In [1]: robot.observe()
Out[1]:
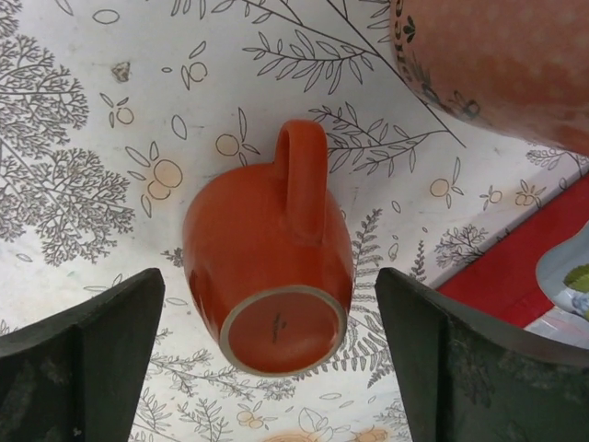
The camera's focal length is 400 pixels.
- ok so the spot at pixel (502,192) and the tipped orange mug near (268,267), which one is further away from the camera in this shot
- The spot at pixel (502,192)
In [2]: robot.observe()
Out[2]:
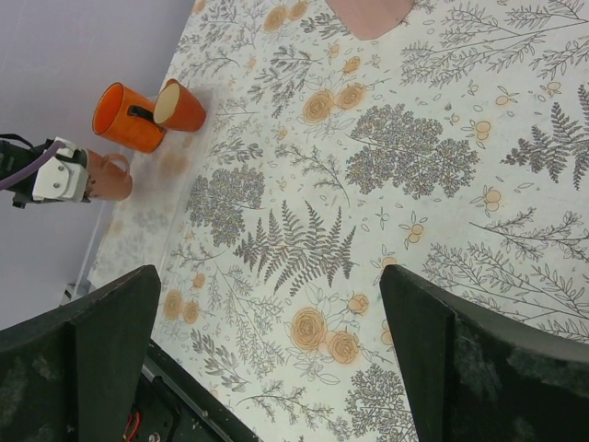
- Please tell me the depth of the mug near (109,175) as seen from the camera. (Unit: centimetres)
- 52.2 centimeters
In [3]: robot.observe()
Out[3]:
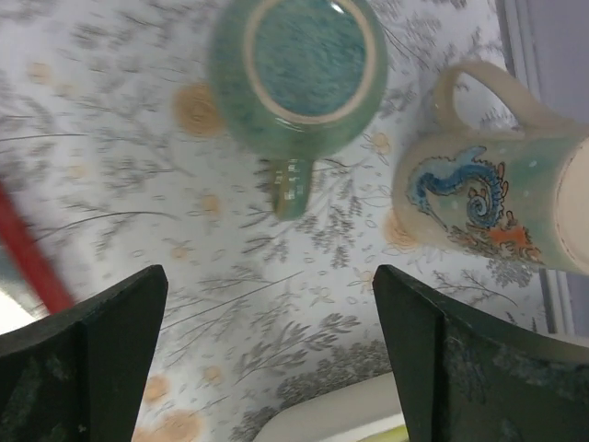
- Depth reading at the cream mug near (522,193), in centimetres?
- 20.2 centimeters
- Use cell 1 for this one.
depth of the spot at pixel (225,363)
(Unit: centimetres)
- 19.7 centimeters
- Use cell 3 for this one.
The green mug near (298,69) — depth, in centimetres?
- 20.8 centimeters
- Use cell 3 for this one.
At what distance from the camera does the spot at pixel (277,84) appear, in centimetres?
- 20.5 centimeters
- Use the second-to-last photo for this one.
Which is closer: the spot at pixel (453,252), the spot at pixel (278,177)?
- The spot at pixel (453,252)
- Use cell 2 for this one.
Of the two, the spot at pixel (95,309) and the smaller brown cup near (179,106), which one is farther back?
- The smaller brown cup near (179,106)
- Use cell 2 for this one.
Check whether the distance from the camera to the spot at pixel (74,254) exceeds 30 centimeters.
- Yes
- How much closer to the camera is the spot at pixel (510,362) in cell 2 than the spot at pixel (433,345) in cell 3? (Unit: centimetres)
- 2.5 centimeters
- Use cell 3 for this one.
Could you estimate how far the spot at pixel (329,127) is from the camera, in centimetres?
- 21.4 centimeters
